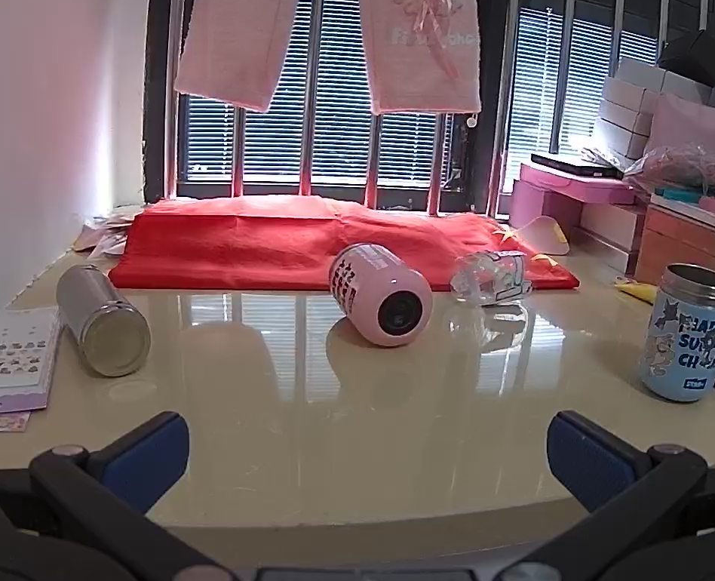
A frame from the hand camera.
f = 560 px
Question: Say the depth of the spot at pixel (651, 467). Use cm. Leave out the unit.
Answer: 9.2

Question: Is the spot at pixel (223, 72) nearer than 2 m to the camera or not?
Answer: Yes

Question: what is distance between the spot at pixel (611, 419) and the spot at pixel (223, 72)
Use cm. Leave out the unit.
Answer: 79.1

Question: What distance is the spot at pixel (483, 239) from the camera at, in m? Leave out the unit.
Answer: 0.974

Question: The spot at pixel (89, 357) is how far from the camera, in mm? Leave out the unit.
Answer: 446

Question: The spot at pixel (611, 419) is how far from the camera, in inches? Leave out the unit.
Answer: 17.4

